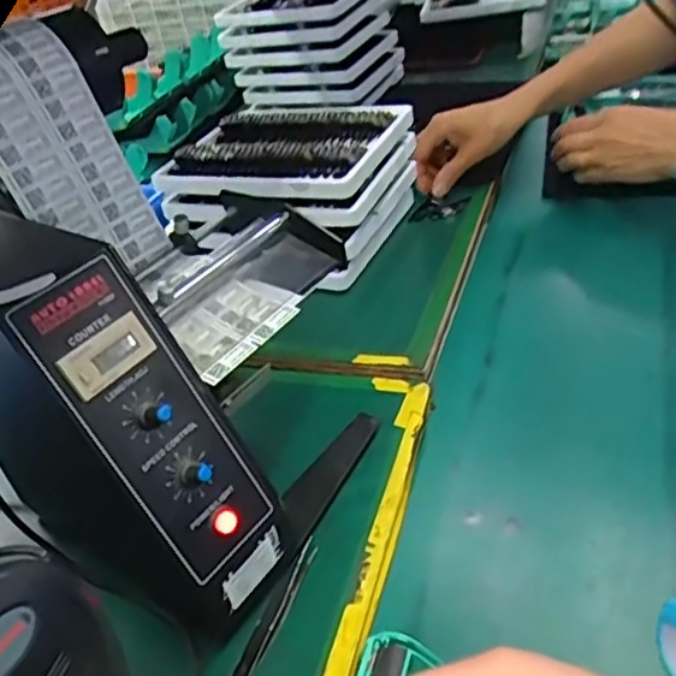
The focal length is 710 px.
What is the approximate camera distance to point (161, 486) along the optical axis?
372 mm

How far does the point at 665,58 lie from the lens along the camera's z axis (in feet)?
3.272

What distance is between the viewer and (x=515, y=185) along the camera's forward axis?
2.522 ft

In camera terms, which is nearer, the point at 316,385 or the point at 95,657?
the point at 95,657

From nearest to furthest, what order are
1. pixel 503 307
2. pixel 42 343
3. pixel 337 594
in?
pixel 42 343, pixel 337 594, pixel 503 307

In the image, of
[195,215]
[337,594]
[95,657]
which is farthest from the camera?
[195,215]

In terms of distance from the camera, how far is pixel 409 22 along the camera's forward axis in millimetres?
1042

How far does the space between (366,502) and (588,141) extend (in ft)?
1.511

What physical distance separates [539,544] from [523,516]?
0.023 m

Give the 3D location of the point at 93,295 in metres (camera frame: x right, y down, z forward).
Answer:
(-0.123, -0.021, 0.357)

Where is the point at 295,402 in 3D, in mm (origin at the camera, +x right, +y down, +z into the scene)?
(-35, 52, 577)

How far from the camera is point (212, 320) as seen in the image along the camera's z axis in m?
0.430

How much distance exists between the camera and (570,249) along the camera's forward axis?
683 millimetres

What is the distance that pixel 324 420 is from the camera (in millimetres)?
564

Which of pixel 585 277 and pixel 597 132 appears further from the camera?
pixel 597 132

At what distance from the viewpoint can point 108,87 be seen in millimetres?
472

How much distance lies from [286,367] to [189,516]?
0.785ft

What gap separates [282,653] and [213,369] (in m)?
0.167

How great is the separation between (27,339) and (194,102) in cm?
77.5

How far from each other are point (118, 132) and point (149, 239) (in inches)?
23.54

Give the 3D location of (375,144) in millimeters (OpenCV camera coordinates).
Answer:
(35, -181, 664)

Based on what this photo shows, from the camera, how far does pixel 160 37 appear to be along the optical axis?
2.003 m

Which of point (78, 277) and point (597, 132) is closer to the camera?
point (78, 277)
